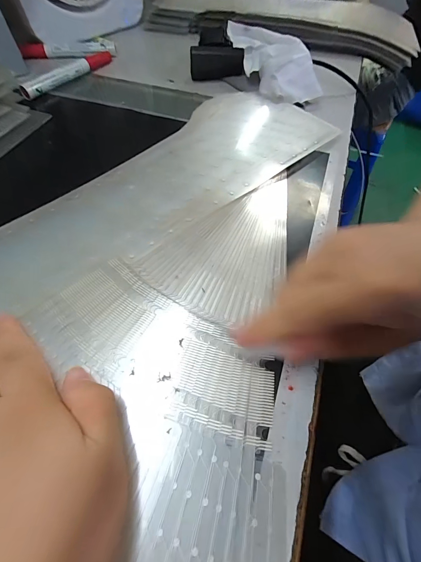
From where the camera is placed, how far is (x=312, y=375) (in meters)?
0.175

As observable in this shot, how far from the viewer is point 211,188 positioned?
0.252 m

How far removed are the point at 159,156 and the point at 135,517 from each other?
0.277 meters

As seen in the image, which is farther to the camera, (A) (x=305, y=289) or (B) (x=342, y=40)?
(B) (x=342, y=40)

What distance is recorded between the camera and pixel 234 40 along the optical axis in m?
0.383

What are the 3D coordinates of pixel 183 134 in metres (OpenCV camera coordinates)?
(-0.029, -0.154, 0.298)

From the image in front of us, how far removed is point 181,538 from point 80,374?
9.4 cm

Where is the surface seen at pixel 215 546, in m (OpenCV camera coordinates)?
(0.002, 0.124, 0.132)

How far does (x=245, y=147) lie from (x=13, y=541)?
1.028 feet

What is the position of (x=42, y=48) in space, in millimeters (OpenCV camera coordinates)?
(-240, -332, 404)

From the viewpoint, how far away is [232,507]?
140 millimetres

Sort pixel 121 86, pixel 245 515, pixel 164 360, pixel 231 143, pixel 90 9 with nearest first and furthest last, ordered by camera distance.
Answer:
pixel 245 515 → pixel 164 360 → pixel 231 143 → pixel 121 86 → pixel 90 9

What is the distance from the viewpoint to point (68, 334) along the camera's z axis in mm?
181

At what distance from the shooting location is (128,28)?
471 millimetres

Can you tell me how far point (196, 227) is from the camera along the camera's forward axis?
22.8 cm

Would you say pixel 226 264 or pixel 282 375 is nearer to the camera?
pixel 282 375

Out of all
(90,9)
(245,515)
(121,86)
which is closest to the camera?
(245,515)

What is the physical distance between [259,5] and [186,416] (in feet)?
2.207

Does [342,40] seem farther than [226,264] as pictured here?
Yes

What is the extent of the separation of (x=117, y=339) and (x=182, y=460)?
0.078 meters

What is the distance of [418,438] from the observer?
265 mm

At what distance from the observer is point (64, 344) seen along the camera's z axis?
0.178 metres

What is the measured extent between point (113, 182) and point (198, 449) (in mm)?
225
